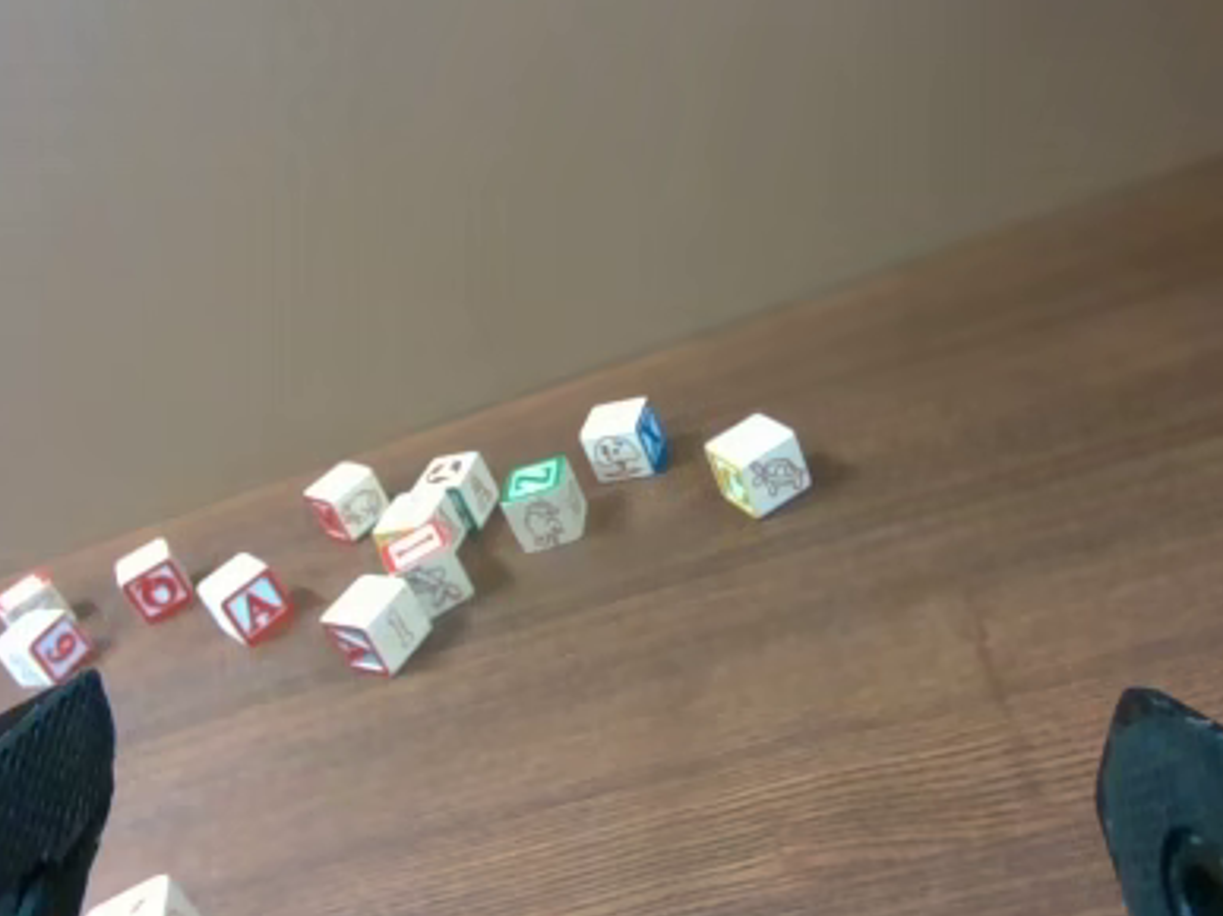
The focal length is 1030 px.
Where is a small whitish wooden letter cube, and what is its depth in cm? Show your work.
Pixel: (753, 453)
Opposite edges: (719, 489), (795, 443)
Size in the image = √((795 - 719)² + (489 - 443)²) = 89 px
True size ≈ 4.0 cm
Distance = focal length × true size / size in the image = 1030 × 4.0 / 89 = 46.3 cm
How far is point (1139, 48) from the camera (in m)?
0.573
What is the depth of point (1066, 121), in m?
0.590
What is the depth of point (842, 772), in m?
0.317
